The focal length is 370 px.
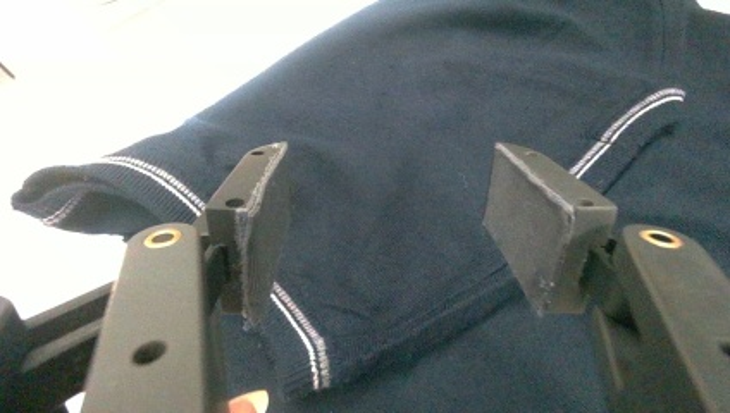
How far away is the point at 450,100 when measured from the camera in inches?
10.73

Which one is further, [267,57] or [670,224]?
[267,57]

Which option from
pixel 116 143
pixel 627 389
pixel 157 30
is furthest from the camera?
pixel 157 30

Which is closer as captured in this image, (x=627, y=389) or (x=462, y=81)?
(x=627, y=389)

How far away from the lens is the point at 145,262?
0.228ft

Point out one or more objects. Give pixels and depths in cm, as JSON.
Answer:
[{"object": "striped cuff", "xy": [296, 331], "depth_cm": 19.3}, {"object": "navy cloth", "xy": [414, 129], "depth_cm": 26.0}]

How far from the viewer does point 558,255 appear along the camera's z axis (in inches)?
3.31

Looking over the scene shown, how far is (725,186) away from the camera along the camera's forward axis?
232mm

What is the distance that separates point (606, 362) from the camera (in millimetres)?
71

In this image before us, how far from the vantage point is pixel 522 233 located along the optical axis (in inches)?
3.91

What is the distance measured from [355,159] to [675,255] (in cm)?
19.4

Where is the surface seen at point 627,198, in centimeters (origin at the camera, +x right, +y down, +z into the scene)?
(16.4, -0.4, 23.0)

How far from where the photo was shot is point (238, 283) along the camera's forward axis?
85 mm

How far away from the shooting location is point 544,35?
0.290 m

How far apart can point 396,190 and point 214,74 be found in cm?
17.8

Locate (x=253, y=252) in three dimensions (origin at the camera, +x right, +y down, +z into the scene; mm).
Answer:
(-25, 11, 87)

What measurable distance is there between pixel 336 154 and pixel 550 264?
0.595 feet

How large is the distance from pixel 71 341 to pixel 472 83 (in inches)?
11.01
